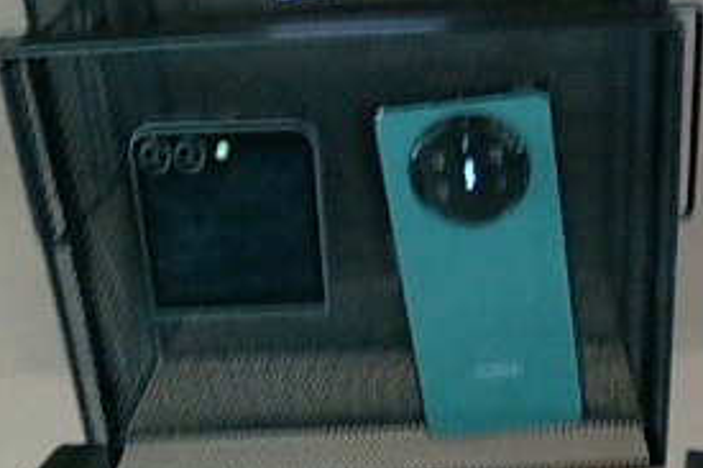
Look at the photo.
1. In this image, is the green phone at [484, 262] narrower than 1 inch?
no
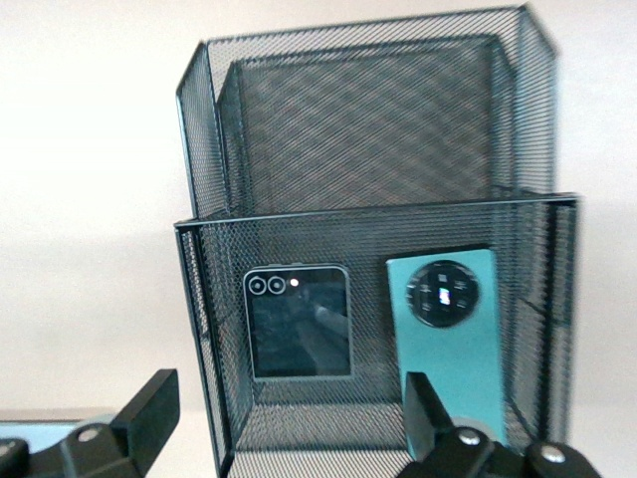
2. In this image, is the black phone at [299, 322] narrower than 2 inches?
no
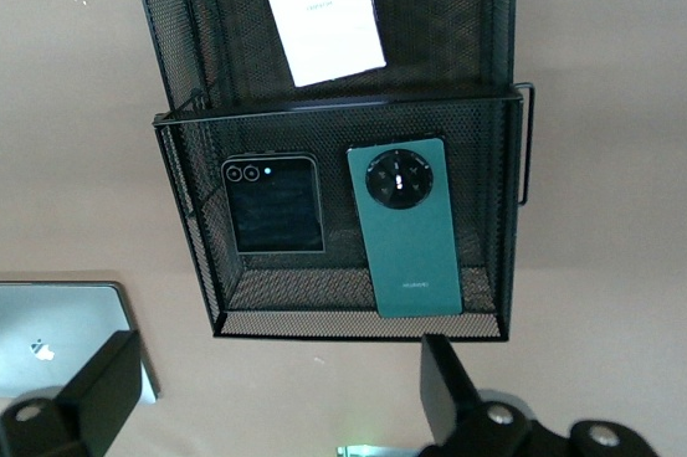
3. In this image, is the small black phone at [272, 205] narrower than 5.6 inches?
yes
